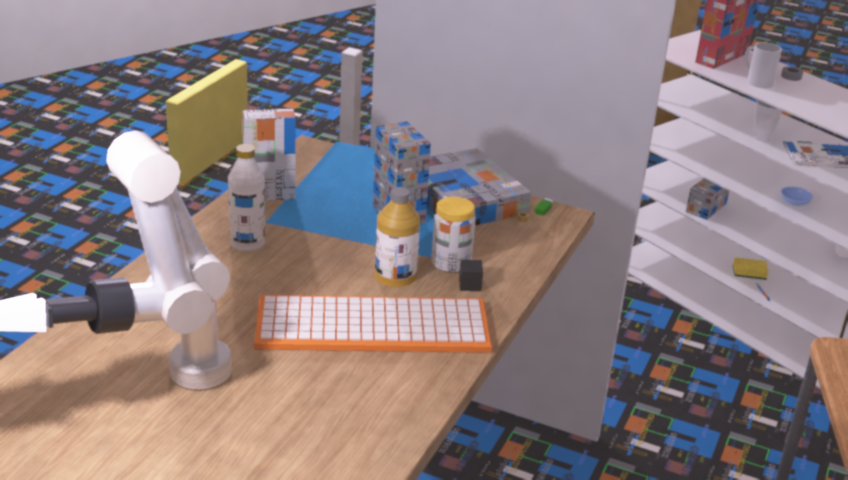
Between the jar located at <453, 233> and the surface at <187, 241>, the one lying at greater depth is the jar located at <453, 233>.
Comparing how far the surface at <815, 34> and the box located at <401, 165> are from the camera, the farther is the surface at <815, 34>.
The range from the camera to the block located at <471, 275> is 190 centimeters.
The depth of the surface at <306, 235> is 204 centimeters.
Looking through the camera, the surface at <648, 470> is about 279 centimeters away.
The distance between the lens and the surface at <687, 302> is 342 centimeters.
